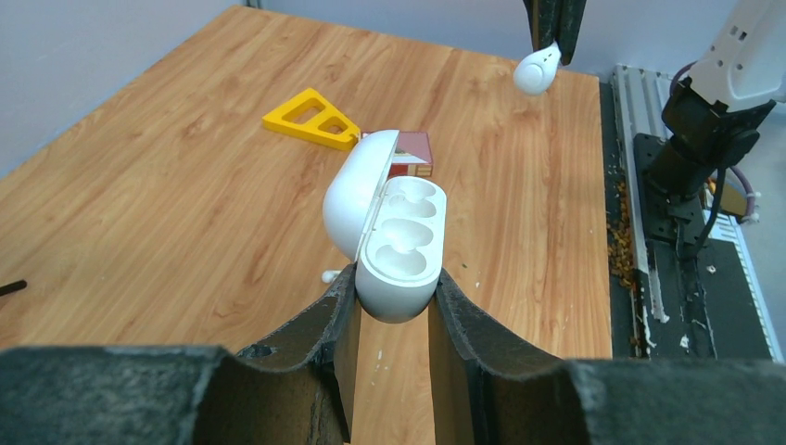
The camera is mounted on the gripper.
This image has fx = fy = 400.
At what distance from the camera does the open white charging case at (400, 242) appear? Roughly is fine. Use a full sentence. From where the picture was taken, the open white charging case at (400, 242) is about 12 cm away.
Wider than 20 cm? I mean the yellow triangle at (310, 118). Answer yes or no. no
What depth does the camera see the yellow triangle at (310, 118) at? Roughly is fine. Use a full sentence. The distance between the lens and the yellow triangle at (310, 118) is 57 cm.
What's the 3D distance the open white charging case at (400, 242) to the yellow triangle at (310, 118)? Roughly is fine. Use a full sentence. The 3D distance between the open white charging case at (400, 242) and the yellow triangle at (310, 118) comes to 49 cm.
